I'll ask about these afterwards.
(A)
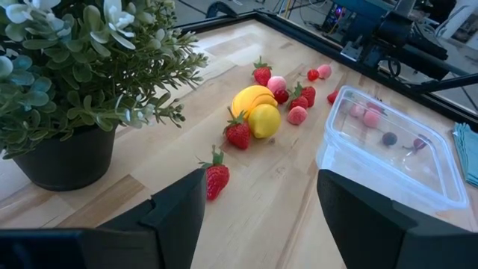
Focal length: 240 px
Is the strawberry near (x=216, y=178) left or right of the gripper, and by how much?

3.5 cm left.

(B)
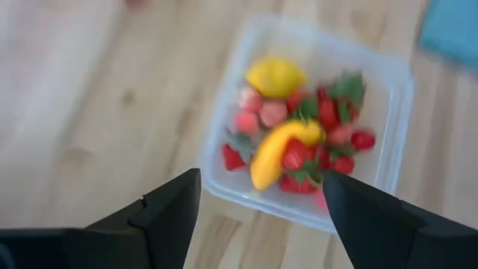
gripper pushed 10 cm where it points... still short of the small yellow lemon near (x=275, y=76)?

Yes.

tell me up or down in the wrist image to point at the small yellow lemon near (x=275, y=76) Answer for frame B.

Up.

